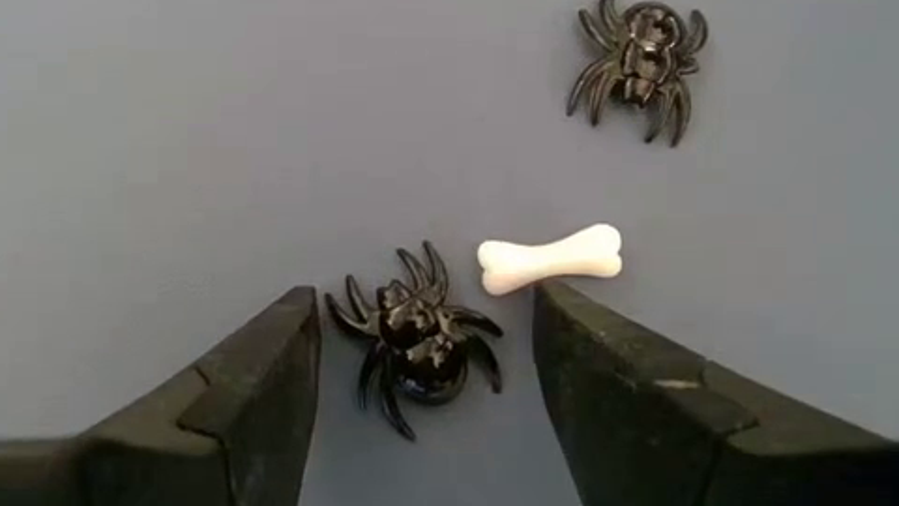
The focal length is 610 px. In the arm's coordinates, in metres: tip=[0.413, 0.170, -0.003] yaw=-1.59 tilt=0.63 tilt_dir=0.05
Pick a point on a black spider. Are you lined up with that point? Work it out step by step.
Black spider: pixel (412, 340)
Spot straight below the gripper: (424, 323)
Offset right in the image ≈ -0.002 m
Offset up in the image ≈ -0.003 m
Image right, in the arm's axes = (cos(yaw), sin(yaw)) = (cos(-1.59), sin(-1.59)) = (-0.019, -1.000)
Image up, in the arm's axes = (-sin(yaw), cos(yaw)) = (1.000, -0.019)
Move = offset right × image right + offset up × image up = -0.002 × (-0.019, -1.000) + (-0.003) × (1.000, -0.019) = (-0.003, 0.002) m
Goal = tip + move = (0.413, 0.170) + (-0.003, 0.002) = (0.410, 0.172) m
Length of the move = √((-0.003)² + 0.002²) = 0.004 m
Lined up (within 0.02 m)? 0.004 < 0.02, so yes
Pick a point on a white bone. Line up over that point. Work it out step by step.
White bone: pixel (549, 259)
Spot straight below the gripper: (424, 323)
Offset right in the image ≈ 0.023 m
Offset up in the image ≈ 0.011 m
Image right, in the arm's axes = (cos(yaw), sin(yaw)) = (cos(-1.59), sin(-1.59)) = (-0.019, -1.000)
Image up, in the arm's axes = (-sin(yaw), cos(yaw)) = (1.000, -0.019)
Move = offset right × image right + offset up × image up = 0.023 × (-0.019, -1.000) + 0.011 × (1.000, -0.019) = (0.011, -0.023) m
Goal = tip + move = (0.413, 0.170) + (0.011, -0.023) = (0.424, 0.147) m
Length of the move = √(0.011² + (-0.023)²) = 0.025 m
Lined up before moving (within 0.02 m)? 0.025 ≥ 0.02, so no
